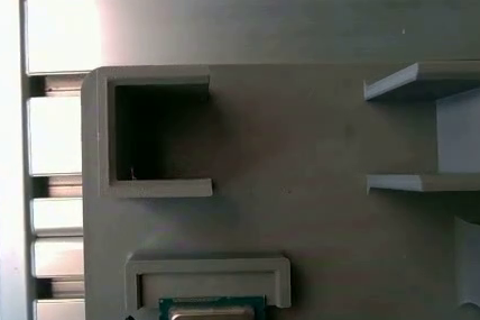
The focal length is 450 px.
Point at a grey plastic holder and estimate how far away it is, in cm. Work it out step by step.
Pixel: (478, 97)
Edges: (445, 61), (448, 189)
Span in the image = sqrt((448 - 445)^2 + (189 - 61)^2) = 128 px
Actual span: about 3.8 cm
Depth = focal length * actual span / span in the image = 450 * 3.8 / 128 = 13.4 cm
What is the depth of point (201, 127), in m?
0.169
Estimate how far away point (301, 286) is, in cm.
16.8
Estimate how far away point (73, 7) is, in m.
0.175
